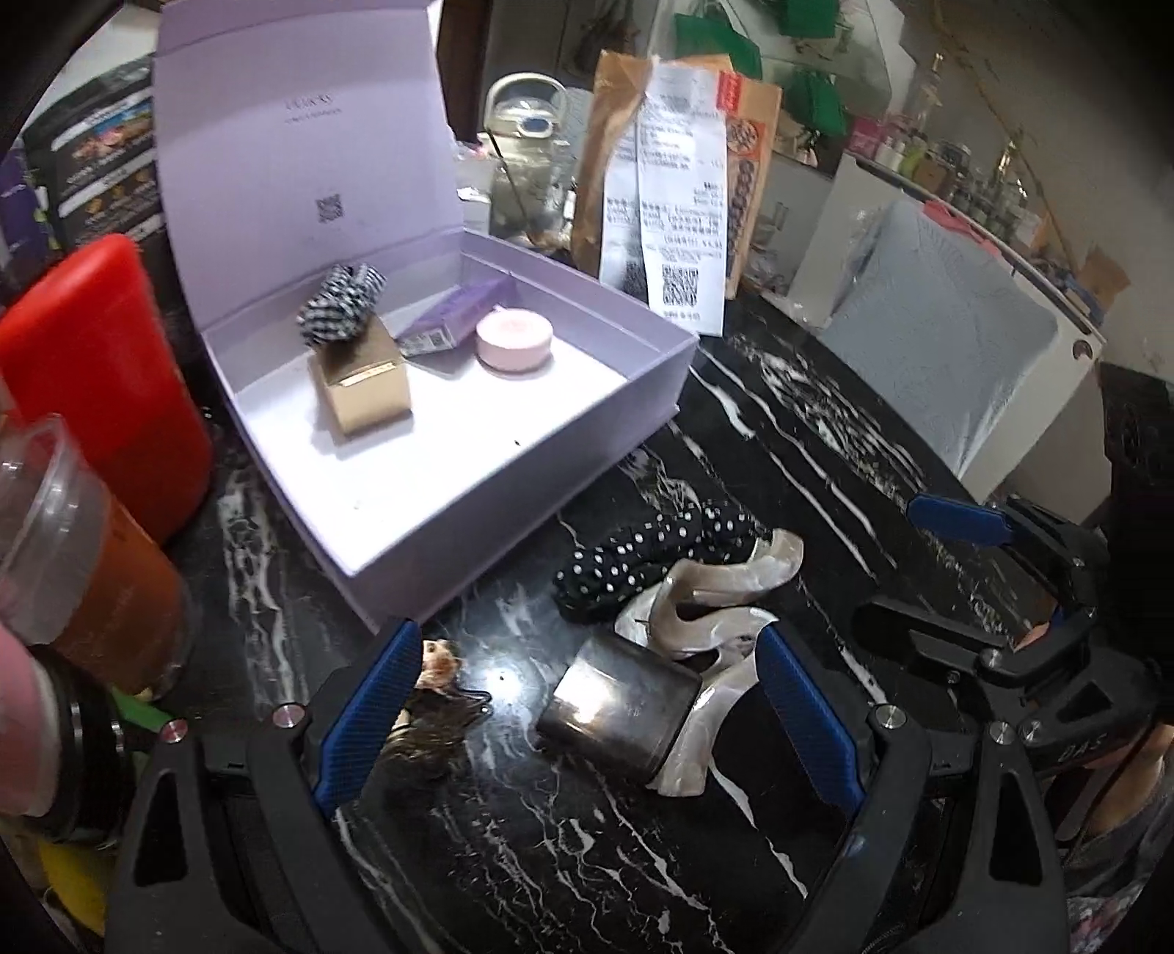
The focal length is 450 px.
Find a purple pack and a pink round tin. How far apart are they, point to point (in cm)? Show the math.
Purple pack: pixel (456, 317), depth ≈ 25.5 cm
Pink round tin: pixel (514, 343), depth ≈ 26.6 cm
Offset in the image plane ≈ 4.0 cm
Depth offset = 26.6 - 25.5 = 1.1 cm
Straight-line distance = sqrt(offset in the image plane^2 + depth offset^2) = sqrt(4.0^2 + 1.1^2) = 4.1 cm
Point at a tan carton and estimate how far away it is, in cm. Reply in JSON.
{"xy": [362, 393], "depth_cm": 20.9}
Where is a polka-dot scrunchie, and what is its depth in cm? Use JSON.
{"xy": [644, 563], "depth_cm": 18.9}
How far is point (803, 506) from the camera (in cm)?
25.2
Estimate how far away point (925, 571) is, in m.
0.237
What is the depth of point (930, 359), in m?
0.652
